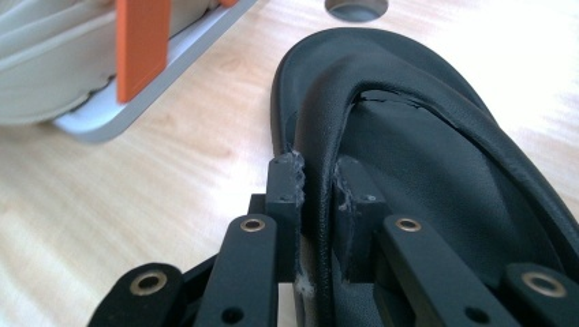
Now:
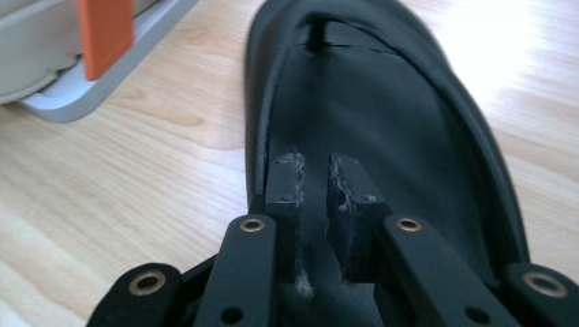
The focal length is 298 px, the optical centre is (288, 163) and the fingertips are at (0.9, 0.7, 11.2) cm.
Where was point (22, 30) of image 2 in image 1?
[62, 52]
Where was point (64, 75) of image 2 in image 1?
[96, 95]
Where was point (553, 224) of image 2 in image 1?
out of view
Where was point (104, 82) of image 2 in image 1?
[134, 105]
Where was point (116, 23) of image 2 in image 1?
[152, 48]
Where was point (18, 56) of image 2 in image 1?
[54, 77]
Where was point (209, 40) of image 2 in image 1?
[241, 66]
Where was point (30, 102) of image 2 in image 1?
[62, 123]
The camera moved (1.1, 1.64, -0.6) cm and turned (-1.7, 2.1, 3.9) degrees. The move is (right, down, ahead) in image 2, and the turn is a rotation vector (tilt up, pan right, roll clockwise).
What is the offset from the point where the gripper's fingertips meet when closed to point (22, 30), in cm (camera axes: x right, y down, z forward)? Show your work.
Match in image 1: (62, 52)
Lens distortion: small
Corrected for the turn = (62, 52) rotated by (1.7, -2.1, -3.9) degrees = (34, 55)
Parallax in y = 55 - 30 = 25 px
Pixels from centre = 55 - 163 = -108 px
Depth = (focal length * move down - pixels from centre * move ahead) / parallax = (298 * 1.64 - (-108) * (-0.6)) / 25 = (488.72 - 64.8) / 25 = 423.92 / 25 = 17.0 cm
Right of the camera = (x - centre x) * depth / focal length = (22 - 288) * 17.0 / 298 = -15.2 cm
Down from the camera = (y - centre y) * depth / focal length = (30 - 163) * 17.0 / 298 = -7.6 cm
Offset = (right, down, depth) - fingertips = (-15.2, -7.6, 17.0) - (0.9, 0.7, 11.2) = (-16.1, -8.3, 5.8) cm
If I closed now, would that point be between the fingertips? no
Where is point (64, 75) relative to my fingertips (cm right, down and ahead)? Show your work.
Match in image 1: (96, 95)
Lens distortion: small
Corrected for the turn = (96, 95) rotated by (1.7, -2.1, -3.9) degrees = (74, 98)
Parallax in y = 98 - 75 = 23 px
Pixels from centre = 98 - 163 = -65 px
Depth = (focal length * move down - pixels from centre * move ahead) / parallax = (298 * 1.64 - (-65) * (-0.6)) / 23 = (488.72 - 39) / 23 = 449.72 / 23 = 19.6 cm
Right of the camera ≈ -14.9 cm
Down from the camera ≈ -5.8 cm
Offset = (right, down, depth) - fingertips = (-14.9, -5.8, 19.6) - (0.9, 0.7, 11.2) = (-15.8, -6.5, 8.4) cm
If I closed now, would that point be between the fingertips? no
